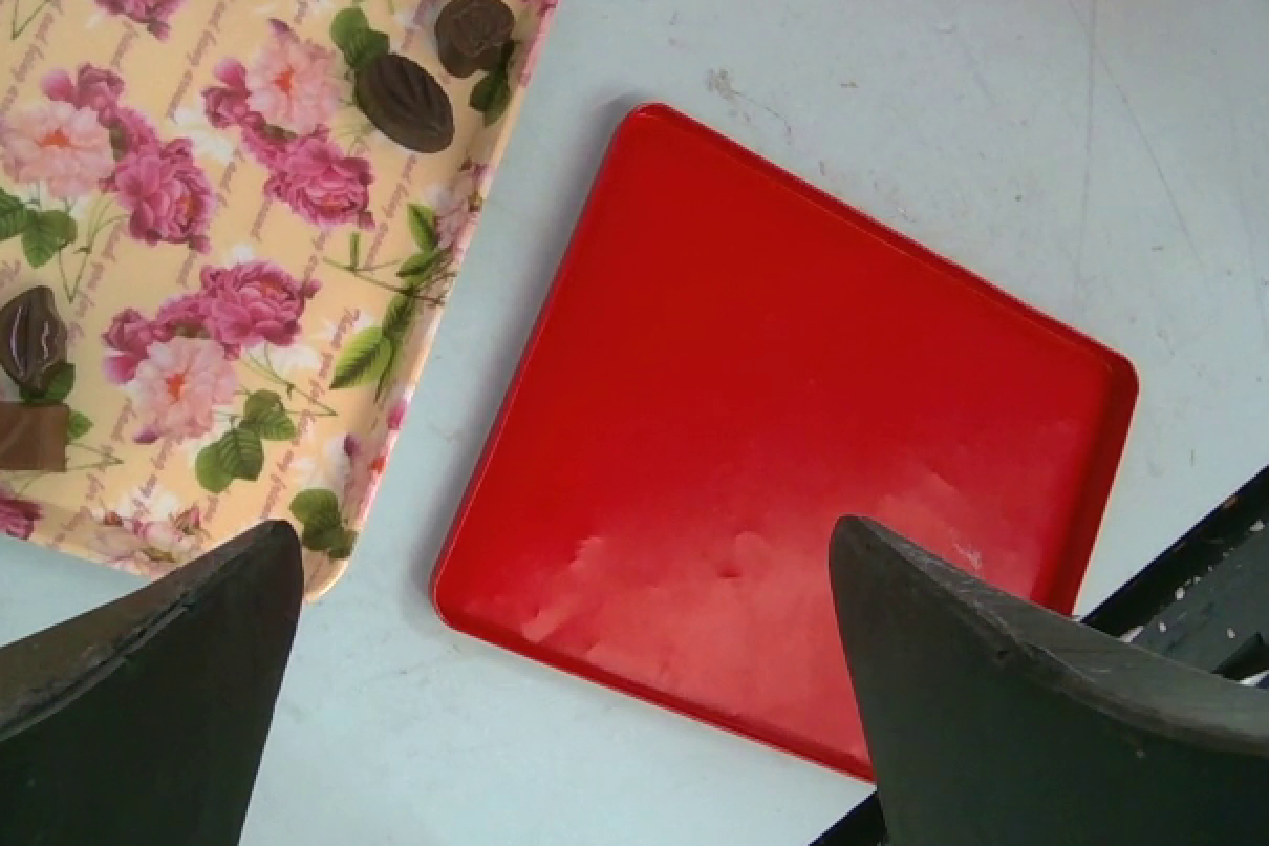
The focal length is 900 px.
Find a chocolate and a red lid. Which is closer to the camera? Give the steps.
Chocolate: pixel (401, 97), depth ~ 29.5 cm
Red lid: pixel (783, 376), depth ~ 34.5 cm
Depths: 29.5 < 34.5
Answer: chocolate
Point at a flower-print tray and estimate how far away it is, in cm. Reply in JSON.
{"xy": [147, 166], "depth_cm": 28.7}
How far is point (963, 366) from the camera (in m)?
0.366
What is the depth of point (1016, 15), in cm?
38.4
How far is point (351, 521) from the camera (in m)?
0.291
